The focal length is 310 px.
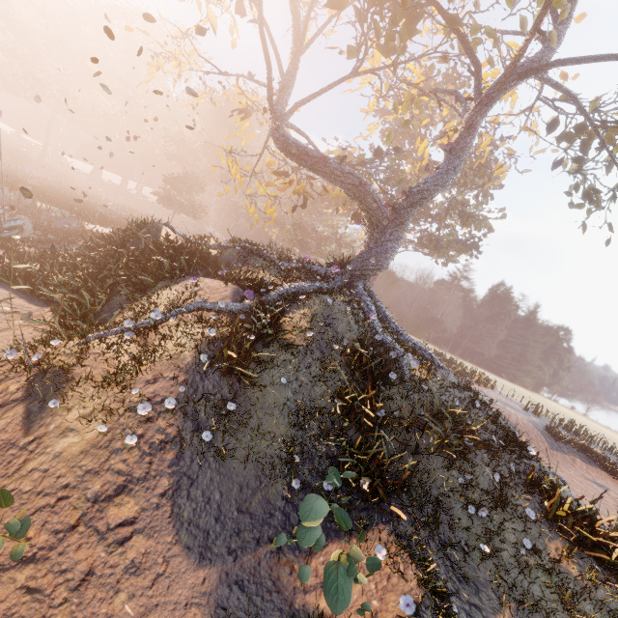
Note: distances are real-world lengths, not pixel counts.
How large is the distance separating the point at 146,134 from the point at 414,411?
79805 mm

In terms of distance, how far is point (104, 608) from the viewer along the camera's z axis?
4551 mm

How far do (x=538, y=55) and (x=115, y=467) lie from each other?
20210 mm

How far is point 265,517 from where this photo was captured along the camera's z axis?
670cm

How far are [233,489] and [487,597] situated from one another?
233 inches

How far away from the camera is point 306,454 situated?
26.0ft

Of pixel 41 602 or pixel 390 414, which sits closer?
pixel 41 602

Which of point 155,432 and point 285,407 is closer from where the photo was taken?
point 155,432

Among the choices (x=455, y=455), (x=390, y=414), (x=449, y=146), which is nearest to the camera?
(x=455, y=455)

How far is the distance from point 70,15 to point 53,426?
76.0 metres

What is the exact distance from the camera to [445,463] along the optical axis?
8.20 m

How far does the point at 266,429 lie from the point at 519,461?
8.20 meters

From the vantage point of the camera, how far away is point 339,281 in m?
14.6

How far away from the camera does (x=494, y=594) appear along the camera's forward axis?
6.70 metres

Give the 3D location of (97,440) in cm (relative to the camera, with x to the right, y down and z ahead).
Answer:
(-425, 264, 620)

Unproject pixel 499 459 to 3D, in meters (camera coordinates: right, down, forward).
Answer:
(5.72, 4.51, 9.27)

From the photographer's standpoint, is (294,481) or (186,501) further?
(294,481)

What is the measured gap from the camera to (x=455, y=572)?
6891 mm

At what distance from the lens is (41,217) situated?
954 inches

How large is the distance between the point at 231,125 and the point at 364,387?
5856cm

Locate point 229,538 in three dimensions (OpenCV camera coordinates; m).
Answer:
(-1.59, 4.58, 6.17)

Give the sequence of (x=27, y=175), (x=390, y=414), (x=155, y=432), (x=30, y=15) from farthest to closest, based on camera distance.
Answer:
(x=30, y=15), (x=27, y=175), (x=390, y=414), (x=155, y=432)

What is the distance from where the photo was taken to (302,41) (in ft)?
55.2
